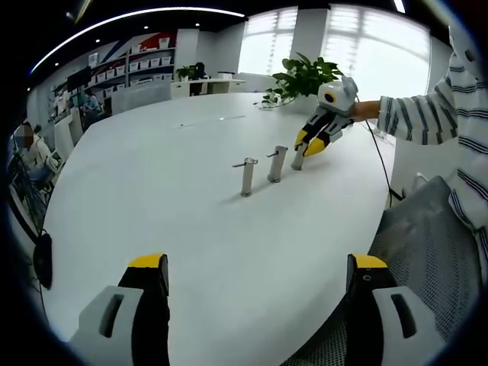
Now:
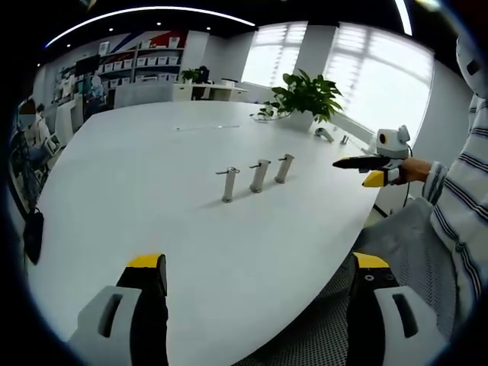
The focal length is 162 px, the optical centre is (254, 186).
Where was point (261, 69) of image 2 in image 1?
[256, 58]
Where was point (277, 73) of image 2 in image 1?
[273, 61]
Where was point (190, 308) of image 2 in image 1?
[220, 320]
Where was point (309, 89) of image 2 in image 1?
[311, 72]
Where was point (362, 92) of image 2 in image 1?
[361, 72]
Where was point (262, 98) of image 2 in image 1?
[262, 87]
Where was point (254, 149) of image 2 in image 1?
[264, 137]
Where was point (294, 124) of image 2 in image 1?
[300, 109]
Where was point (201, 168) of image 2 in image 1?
[212, 163]
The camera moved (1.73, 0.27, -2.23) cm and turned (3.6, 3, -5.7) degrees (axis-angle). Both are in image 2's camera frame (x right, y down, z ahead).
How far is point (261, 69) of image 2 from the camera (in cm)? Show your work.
Same point in image 1: (256, 58)
Lens distortion: too large to triangulate
Depth: about 308.8 cm
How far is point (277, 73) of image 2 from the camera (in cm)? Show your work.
Same point in image 1: (273, 61)
Lens distortion: too large to triangulate
Depth: about 281.0 cm
